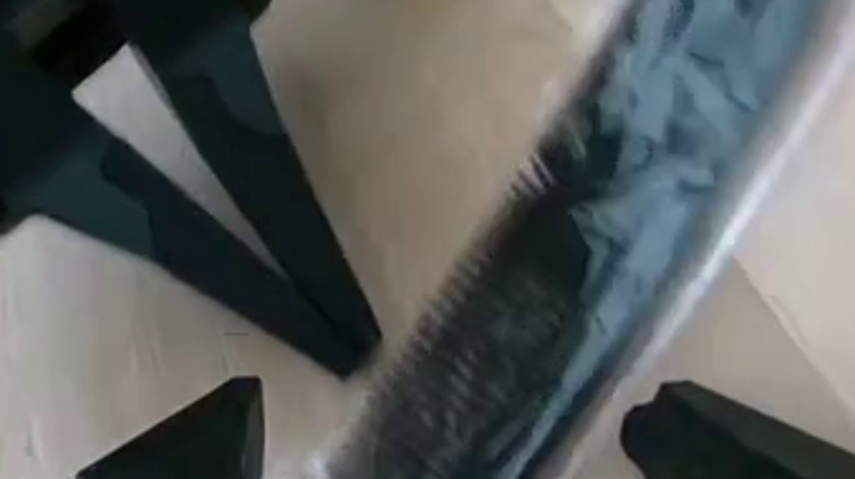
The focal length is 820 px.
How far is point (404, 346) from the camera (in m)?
0.125
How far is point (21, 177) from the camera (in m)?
0.127
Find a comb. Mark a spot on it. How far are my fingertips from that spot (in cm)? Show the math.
Where the fingertips would meet: at (451, 406), depth ≈ 10.9 cm
Comb: at (599, 243), depth ≈ 11.5 cm
Forward = object depth - fingertip depth = 11.5 - 10.9 = 0.6 cm
Right of the fingertips ≈ 2.1 cm
Down from the fingertips ≈ -2.2 cm
Distance = sqrt(forward^2 + right^2 + down^2) = sqrt(0.6^2 + 2.1^2 + (-2.2)^2) = 3.1 cm
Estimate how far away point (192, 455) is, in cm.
8.1
